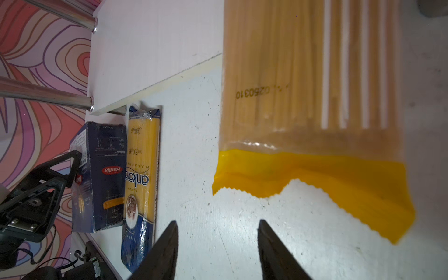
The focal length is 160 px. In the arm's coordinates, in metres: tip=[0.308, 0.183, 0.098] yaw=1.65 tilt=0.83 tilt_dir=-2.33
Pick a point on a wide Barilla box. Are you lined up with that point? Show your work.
Wide Barilla box: at (100, 141)
Going straight down, the gripper lands at: (266, 200)
Offset right in the image ≈ -0.321 m
Offset up in the image ≈ 0.072 m
Image right, in the arm's axes = (cos(yaw), sin(yaw)) = (cos(1.65), sin(1.65)) = (-0.079, 0.997)
Image up, in the arm's axes = (-sin(yaw), cos(yaw)) = (-0.997, -0.079)
Move = offset right × image right + offset up × image up = -0.321 × (-0.079, 0.997) + 0.072 × (-0.997, -0.079) = (-0.046, -0.326) m
Target = tip + move = (0.308, 0.183) + (-0.046, -0.326) = (0.262, -0.143) m
Length of the move = √((-0.046)² + (-0.326)²) = 0.329 m
Lined up (within 0.02 m)? 0.329 ≥ 0.02, so no
